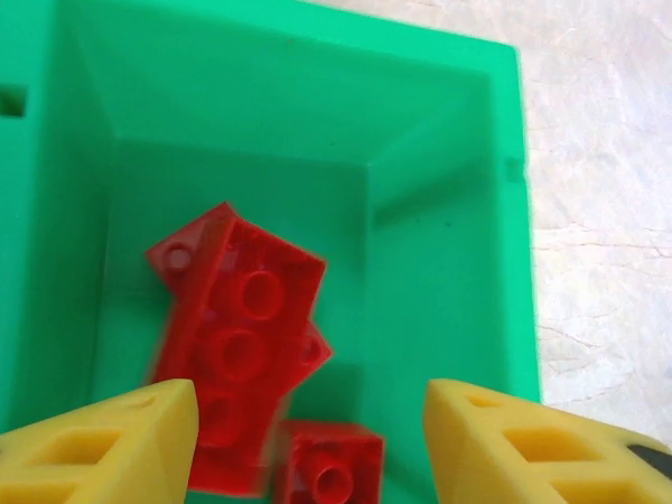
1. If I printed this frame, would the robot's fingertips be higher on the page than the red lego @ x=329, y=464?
Yes.
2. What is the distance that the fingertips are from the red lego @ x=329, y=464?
The distance separating the red lego @ x=329, y=464 from the fingertips is 5.3 centimeters.
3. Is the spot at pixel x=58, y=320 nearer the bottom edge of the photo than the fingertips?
No.
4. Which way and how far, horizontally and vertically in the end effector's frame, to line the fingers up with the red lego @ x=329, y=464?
To line the gripper up with the red lego @ x=329, y=464 in its own frame, it should move 0.6 centimeters to the right and 4.8 centimeters down.
